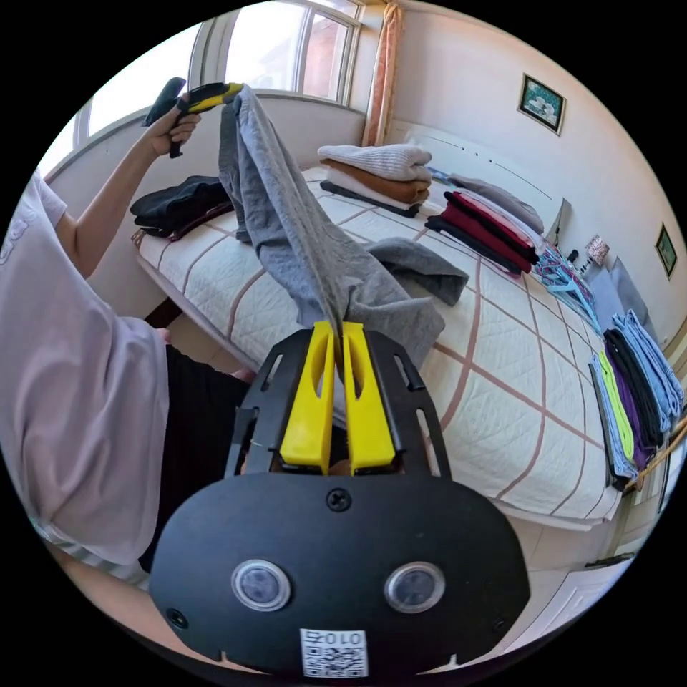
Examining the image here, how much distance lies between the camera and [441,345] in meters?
0.267

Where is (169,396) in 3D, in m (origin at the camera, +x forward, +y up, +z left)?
(0.195, -0.059, 0.221)

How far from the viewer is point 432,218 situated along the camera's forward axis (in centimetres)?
49.7

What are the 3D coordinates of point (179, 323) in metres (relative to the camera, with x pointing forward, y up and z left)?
(0.941, 0.157, 0.962)

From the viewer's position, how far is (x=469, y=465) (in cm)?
22.2

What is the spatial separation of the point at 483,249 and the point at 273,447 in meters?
0.651

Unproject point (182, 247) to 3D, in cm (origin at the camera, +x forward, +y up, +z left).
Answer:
(37.8, 26.4, 41.6)

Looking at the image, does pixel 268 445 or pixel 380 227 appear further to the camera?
pixel 380 227

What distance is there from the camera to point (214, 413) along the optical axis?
0.213m

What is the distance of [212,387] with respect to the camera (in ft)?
0.779

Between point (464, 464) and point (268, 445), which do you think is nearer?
point (268, 445)

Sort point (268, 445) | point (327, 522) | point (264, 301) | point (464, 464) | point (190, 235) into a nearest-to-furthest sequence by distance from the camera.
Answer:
point (327, 522)
point (268, 445)
point (464, 464)
point (264, 301)
point (190, 235)

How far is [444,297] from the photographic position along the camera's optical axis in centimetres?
31.3

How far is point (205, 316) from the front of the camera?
1.172 feet

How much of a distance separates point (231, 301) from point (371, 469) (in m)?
0.348

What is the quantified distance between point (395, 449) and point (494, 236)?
624mm

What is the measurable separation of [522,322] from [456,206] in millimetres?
362

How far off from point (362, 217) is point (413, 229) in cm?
14.8

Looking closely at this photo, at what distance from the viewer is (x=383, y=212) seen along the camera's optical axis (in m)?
0.534

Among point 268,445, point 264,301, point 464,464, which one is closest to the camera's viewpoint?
point 268,445

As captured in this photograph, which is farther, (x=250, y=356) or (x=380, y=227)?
(x=380, y=227)

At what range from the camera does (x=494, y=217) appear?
37.2 centimetres

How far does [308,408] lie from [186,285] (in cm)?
47.1
